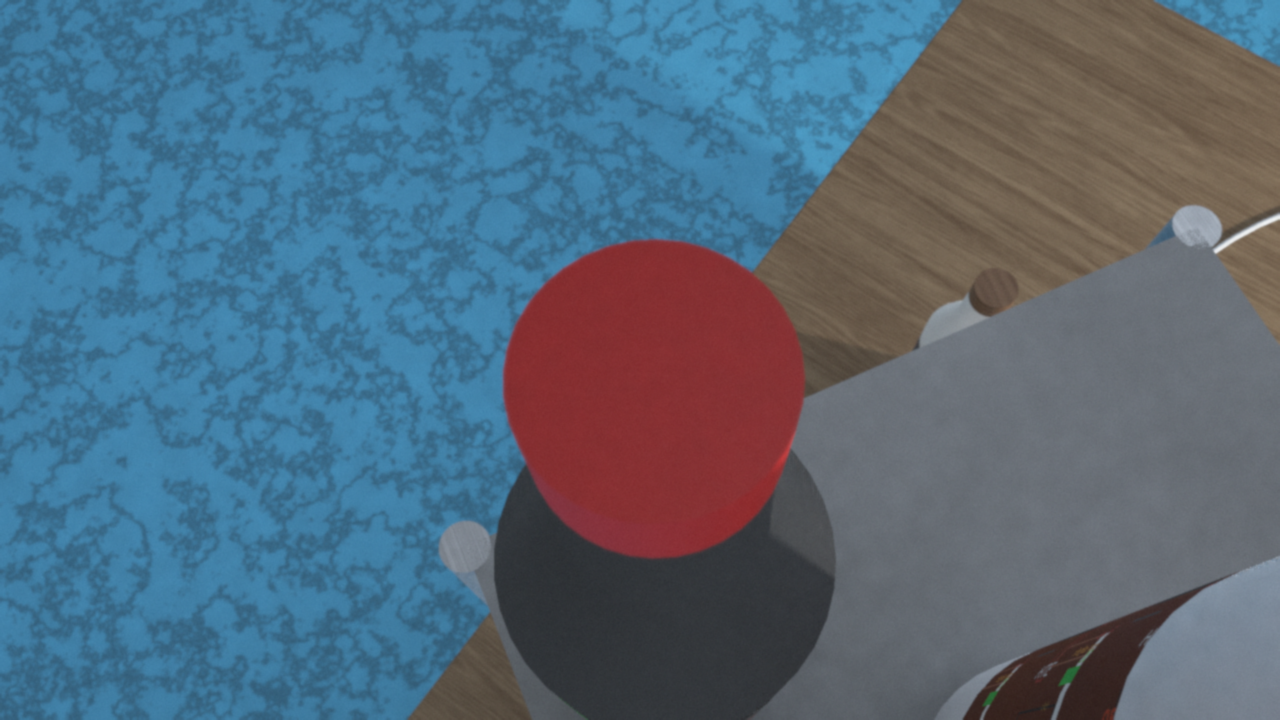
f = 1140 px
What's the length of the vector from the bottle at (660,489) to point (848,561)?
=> 0.240 m
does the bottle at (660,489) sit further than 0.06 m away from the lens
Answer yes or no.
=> Yes
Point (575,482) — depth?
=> 0.110 m
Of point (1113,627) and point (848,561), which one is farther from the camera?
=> Point (848,561)
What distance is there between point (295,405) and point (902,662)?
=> 1.775 m
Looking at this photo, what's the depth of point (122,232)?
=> 2.100 m
